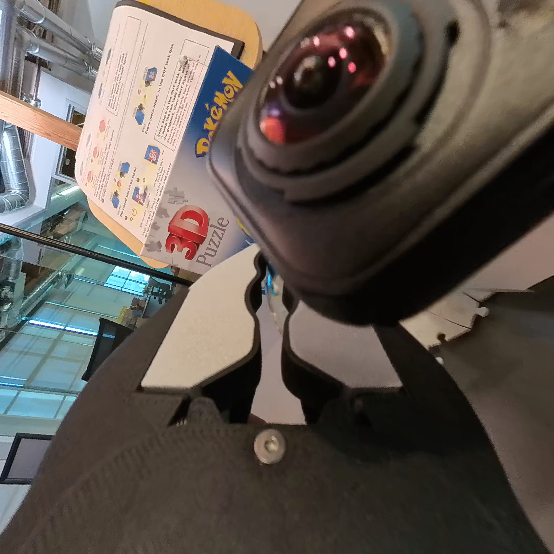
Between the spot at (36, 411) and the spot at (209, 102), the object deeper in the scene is the spot at (36, 411).
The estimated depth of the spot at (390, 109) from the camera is 2.8 centimetres.
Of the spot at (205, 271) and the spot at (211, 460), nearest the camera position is the spot at (211, 460).
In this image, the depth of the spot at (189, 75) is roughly 31.2 centimetres.
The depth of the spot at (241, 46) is 27.5 centimetres.
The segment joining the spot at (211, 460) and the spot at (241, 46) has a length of 36.9 centimetres.
